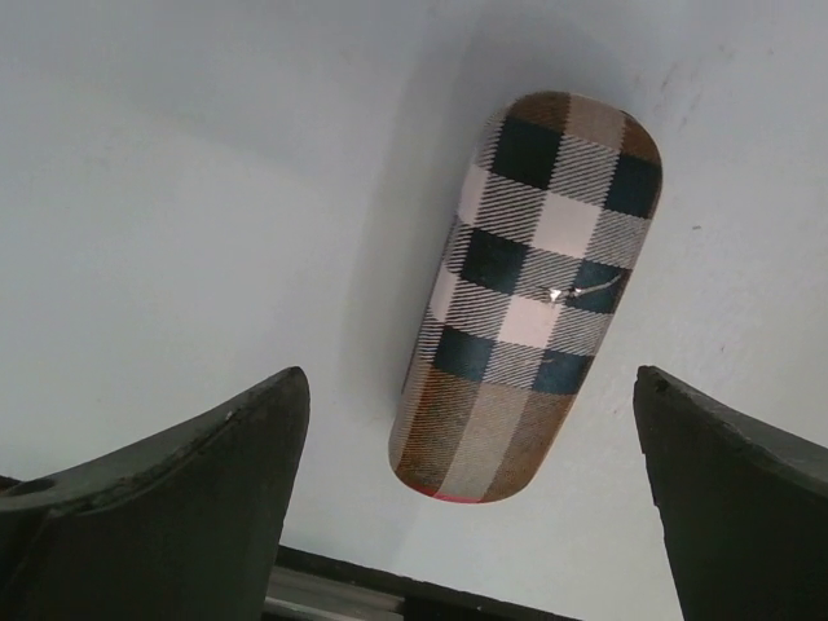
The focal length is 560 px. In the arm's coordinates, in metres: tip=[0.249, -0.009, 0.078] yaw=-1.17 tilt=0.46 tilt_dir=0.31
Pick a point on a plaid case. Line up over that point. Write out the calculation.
Plaid case: pixel (563, 180)
Where the gripper would land: (467, 326)
Error right in the image ≈ 0.029 m
Error up in the image ≈ 0.046 m
Image right, in the arm's axes = (cos(yaw), sin(yaw)) = (cos(-1.17), sin(-1.17)) = (0.390, -0.921)
Image up, in the arm's axes = (-sin(yaw), cos(yaw)) = (0.921, 0.390)
Move = error right · image right + error up · image up = 0.029 · (0.390, -0.921) + 0.046 · (0.921, 0.390) = (0.054, -0.009) m
Target = tip + move = (0.249, -0.009) + (0.054, -0.009) = (0.303, -0.018) m
Length of the move = √(0.054² + (-0.009)²) = 0.055 m
Lined up before moving (within 0.02 m)? 0.055 ≥ 0.02, so no
